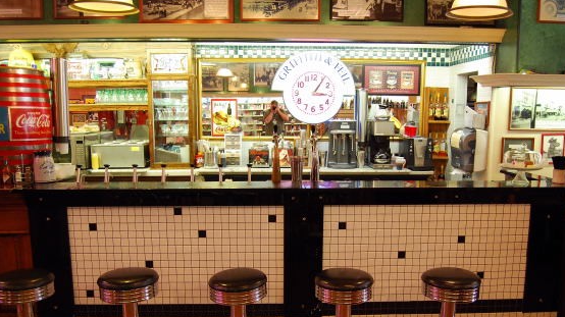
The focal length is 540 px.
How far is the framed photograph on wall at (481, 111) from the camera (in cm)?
673.8
